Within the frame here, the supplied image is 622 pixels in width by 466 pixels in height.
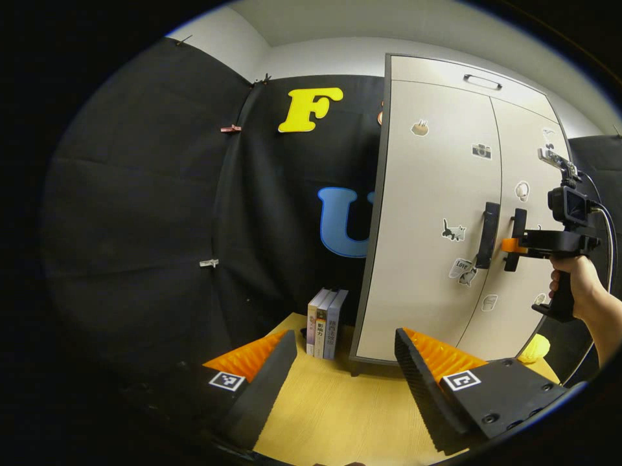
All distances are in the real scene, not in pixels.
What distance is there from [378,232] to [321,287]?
55.8 cm

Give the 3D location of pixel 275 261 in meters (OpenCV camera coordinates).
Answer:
(-0.160, 0.142, 0.895)

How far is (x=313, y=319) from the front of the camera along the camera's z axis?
22.76 inches

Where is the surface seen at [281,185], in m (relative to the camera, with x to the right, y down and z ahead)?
(-0.127, -0.224, 0.843)

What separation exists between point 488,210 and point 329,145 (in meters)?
0.68

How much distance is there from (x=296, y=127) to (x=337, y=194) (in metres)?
0.40

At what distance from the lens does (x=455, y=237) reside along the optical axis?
0.33m

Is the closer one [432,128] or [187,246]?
[432,128]

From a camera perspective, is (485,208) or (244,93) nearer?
(485,208)

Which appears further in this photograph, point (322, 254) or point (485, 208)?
point (322, 254)

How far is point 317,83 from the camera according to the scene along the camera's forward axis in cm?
76.5

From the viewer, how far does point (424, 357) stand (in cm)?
8.6

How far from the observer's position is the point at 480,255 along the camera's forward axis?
28.7 centimetres

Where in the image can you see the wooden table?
(333, 414)

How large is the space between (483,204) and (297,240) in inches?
27.25

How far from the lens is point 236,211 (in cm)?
87.3

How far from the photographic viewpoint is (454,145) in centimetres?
31.1

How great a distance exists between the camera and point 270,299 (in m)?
0.94
